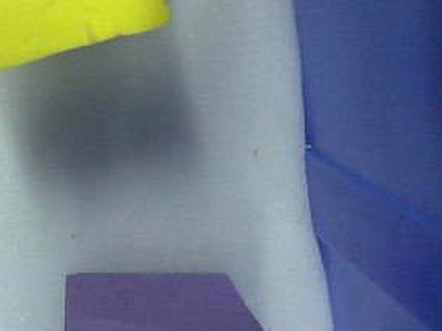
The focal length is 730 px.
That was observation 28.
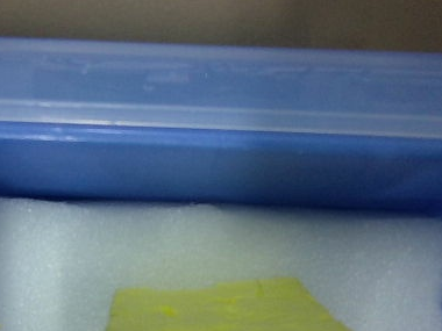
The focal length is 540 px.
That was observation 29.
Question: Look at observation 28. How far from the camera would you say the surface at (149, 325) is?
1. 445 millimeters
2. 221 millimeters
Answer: 2. 221 millimeters

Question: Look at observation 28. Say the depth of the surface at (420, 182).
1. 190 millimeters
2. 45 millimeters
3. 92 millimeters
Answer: 1. 190 millimeters

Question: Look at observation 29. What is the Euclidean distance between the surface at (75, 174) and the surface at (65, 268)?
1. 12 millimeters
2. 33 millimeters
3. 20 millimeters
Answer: 2. 33 millimeters

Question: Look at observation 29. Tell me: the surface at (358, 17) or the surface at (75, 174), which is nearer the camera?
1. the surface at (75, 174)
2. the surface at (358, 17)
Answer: 1. the surface at (75, 174)

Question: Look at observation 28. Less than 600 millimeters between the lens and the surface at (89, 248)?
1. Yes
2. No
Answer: 1. Yes

